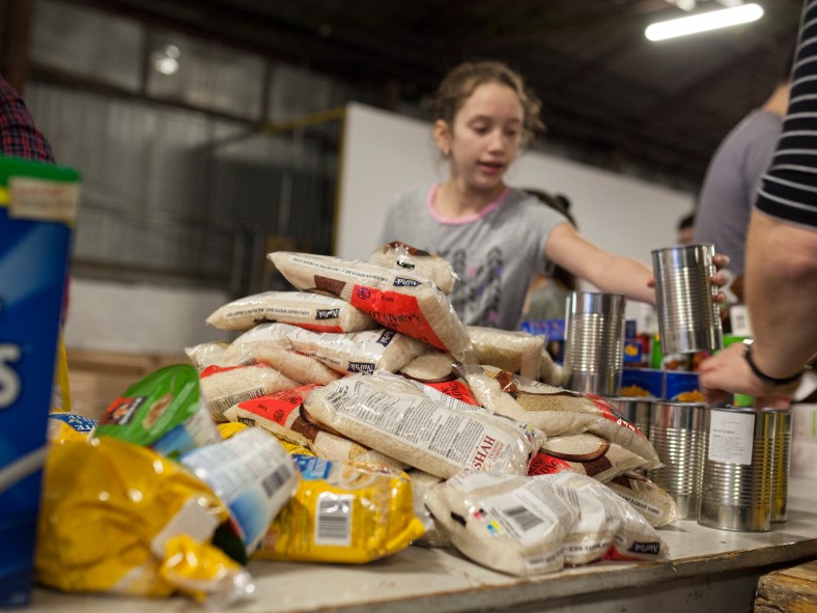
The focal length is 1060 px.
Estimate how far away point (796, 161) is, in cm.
92.6
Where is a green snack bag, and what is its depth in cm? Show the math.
Pixel: (162, 414)
Edge pixels: (102, 417), (208, 411)
Span in the image = sqrt((208 - 102)**2 + (417 - 411)**2) = 106 px
Physical span ~ 9.4 cm
Depth = focal length * physical span / span in the image = 1060 * 9.4 / 106 = 94.0 cm
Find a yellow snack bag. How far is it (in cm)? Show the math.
Pixel: (131, 526)
Edge pixels: (44, 489), (249, 580)
Span in the image = sqrt((249 - 44)**2 + (580 - 489)**2) = 224 px
Physical span ~ 17.4 cm
Depth = focal length * physical span / span in the image = 1060 * 17.4 / 224 = 82.3 cm
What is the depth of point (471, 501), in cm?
97.2
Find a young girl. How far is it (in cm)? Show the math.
Pixel: (496, 210)
Edge pixels: (441, 85), (518, 321)
Span in the image = sqrt((518 - 441)**2 + (321 - 85)**2) = 248 px
Physical span ~ 44.2 cm
Depth = focal length * physical span / span in the image = 1060 * 44.2 / 248 = 188.9 cm
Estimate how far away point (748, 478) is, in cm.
123.1
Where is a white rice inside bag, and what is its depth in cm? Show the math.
Pixel: (423, 425)
Edge pixels: (307, 397), (532, 453)
Span in the image = sqrt((532 - 307)**2 + (453 - 397)**2) = 232 px
Physical span ~ 23.6 cm
Depth = focal length * physical span / span in the image = 1060 * 23.6 / 232 = 107.8 cm
